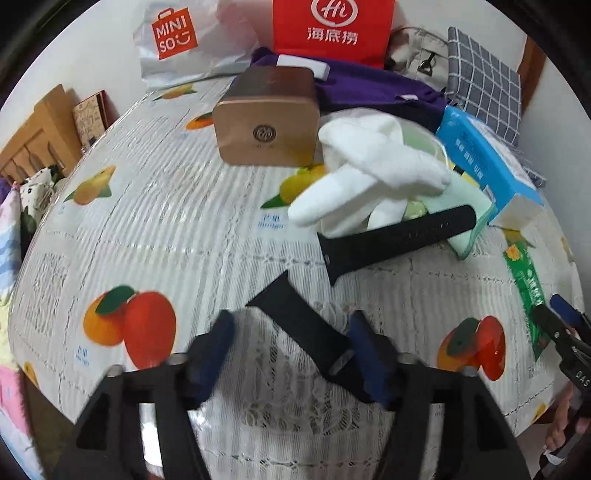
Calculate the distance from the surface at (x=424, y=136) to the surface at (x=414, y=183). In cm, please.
Approx. 7.9 centimeters.
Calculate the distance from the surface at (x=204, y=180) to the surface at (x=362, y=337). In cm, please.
Approx. 16.6 centimeters.
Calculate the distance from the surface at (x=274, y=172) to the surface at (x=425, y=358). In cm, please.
Approx. 17.9 centimeters.
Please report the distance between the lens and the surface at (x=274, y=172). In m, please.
Approx. 0.181 meters.
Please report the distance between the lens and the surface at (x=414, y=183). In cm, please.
Approx. 11.2 centimeters.
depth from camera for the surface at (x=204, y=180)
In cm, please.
Approx. 17.4 centimeters.
